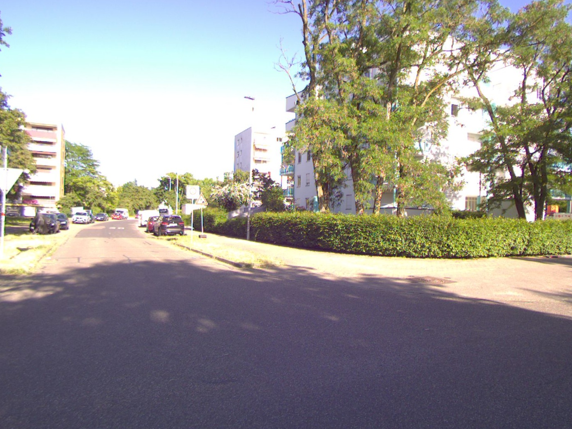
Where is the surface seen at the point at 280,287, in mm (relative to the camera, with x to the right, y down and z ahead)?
(-140, 1557, 8997)

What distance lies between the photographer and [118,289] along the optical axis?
815 cm

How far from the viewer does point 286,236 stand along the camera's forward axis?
69.5ft

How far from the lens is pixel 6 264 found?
35.0ft

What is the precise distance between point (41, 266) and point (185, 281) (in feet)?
16.7

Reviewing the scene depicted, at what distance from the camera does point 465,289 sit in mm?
9693

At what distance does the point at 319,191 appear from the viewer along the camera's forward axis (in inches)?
917

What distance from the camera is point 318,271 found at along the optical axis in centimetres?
1193

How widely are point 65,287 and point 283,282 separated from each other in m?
4.74

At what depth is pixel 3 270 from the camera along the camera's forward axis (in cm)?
1024

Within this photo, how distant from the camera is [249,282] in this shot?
9551 millimetres

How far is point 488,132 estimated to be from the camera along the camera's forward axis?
2407cm

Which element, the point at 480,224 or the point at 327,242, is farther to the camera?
the point at 327,242

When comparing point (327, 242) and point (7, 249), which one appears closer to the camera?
point (7, 249)

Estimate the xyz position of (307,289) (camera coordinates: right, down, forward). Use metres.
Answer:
(0.47, 1.57, 8.84)

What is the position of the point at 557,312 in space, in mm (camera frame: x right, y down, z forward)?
(4899, 1693, 7481)

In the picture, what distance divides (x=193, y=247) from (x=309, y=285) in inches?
411

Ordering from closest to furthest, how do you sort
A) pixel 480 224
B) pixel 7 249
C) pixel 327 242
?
pixel 7 249, pixel 480 224, pixel 327 242

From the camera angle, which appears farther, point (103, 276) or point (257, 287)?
point (103, 276)

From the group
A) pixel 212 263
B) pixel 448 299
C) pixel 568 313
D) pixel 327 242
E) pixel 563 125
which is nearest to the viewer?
pixel 568 313

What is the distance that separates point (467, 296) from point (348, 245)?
807cm

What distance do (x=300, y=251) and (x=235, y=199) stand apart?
3652cm

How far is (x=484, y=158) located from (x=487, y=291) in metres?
19.4
